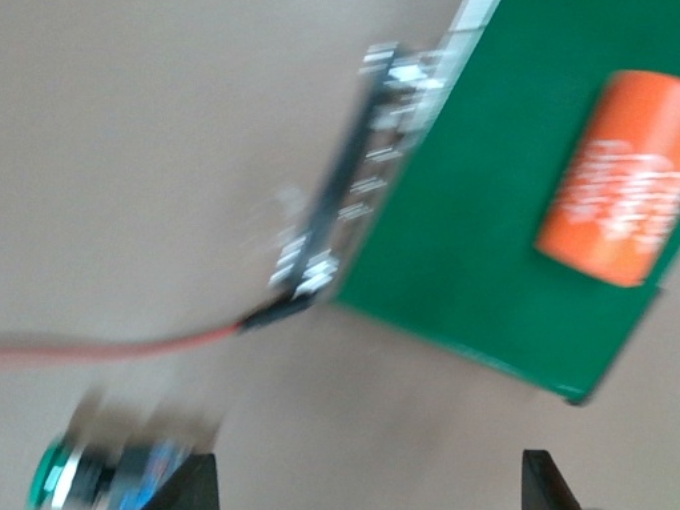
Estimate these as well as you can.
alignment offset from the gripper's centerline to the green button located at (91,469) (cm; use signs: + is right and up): -17.0, -6.3
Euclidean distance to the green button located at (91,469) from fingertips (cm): 21.8
